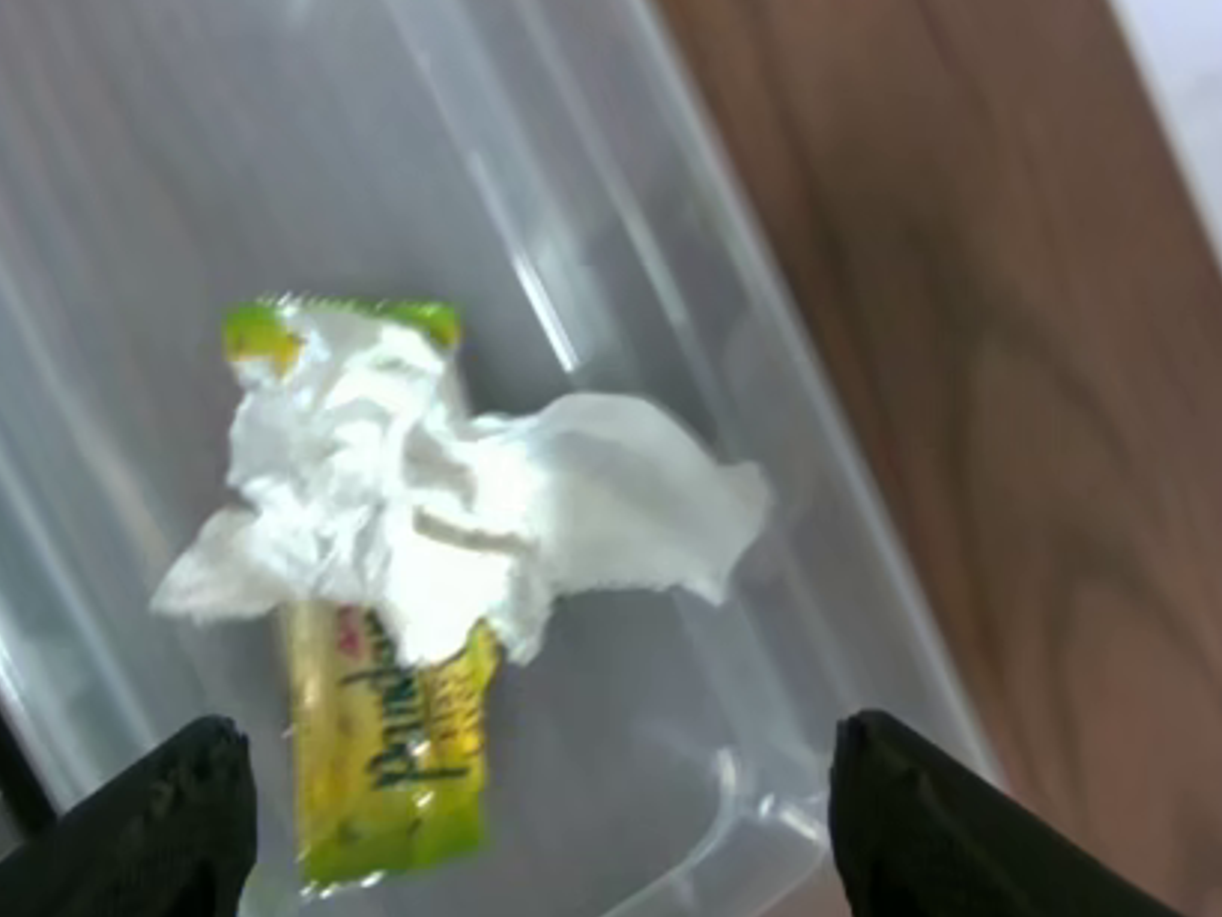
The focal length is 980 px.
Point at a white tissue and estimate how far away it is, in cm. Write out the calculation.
Location: (437, 515)
Endpoints: (232, 456), (725, 580)
Size in pixels = sqrt((725 - 232)**2 + (580 - 456)**2) = 508 px
True size ~ 11.0 cm
Depth = focal length * true size / size in pixels = 980 * 11.0 / 508 = 21.2 cm
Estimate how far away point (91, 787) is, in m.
0.225
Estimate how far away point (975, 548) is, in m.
0.298
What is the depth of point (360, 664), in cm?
22.0
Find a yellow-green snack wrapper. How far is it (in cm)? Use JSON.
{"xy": [389, 721], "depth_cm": 22.3}
